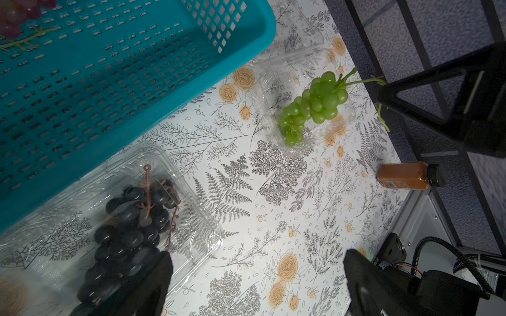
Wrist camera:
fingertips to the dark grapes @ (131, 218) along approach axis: 2.9in
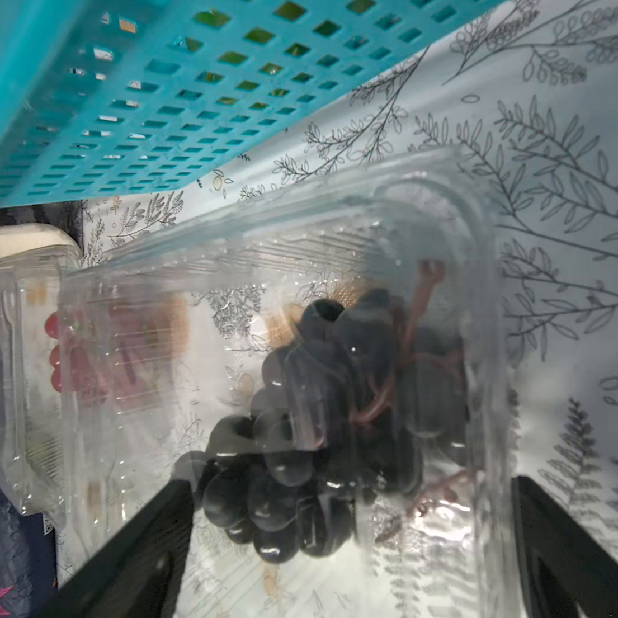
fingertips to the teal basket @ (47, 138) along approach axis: 2.2in
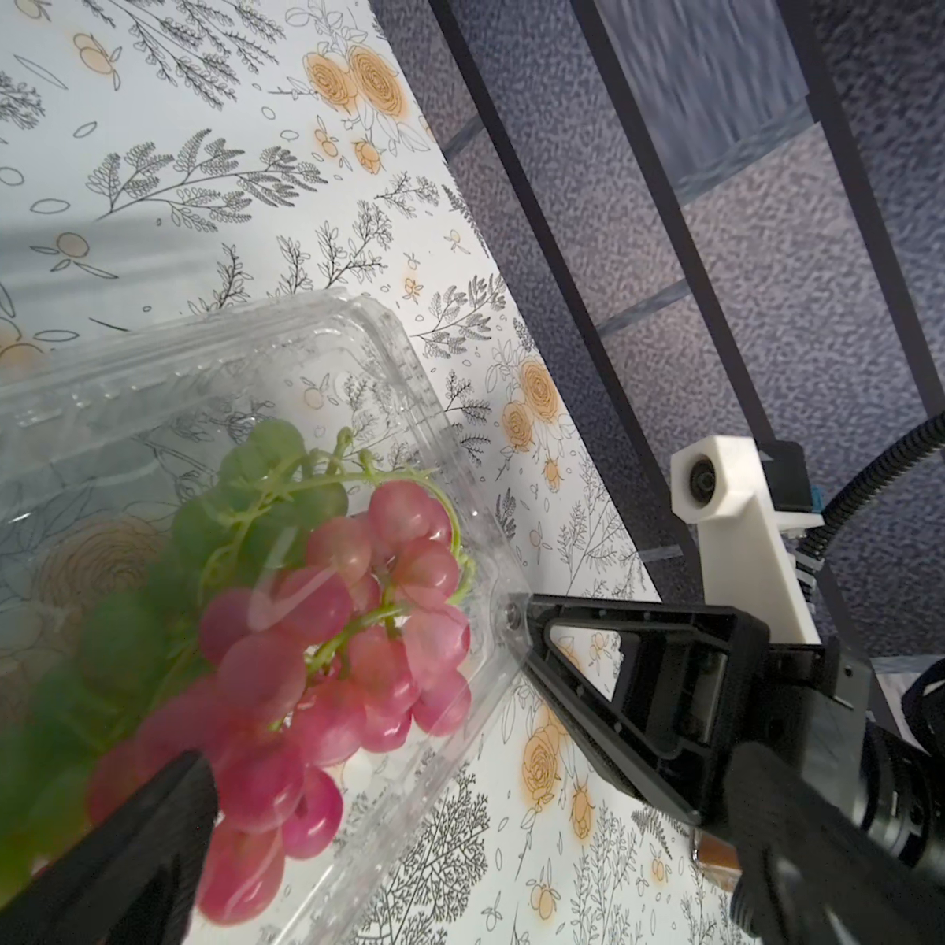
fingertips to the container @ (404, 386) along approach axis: 7.4in
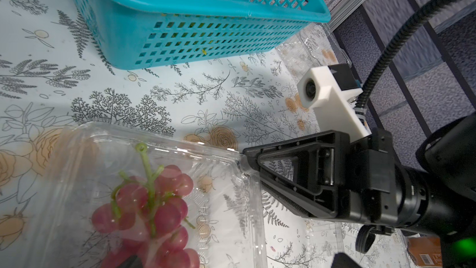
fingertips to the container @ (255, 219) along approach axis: 4.2in
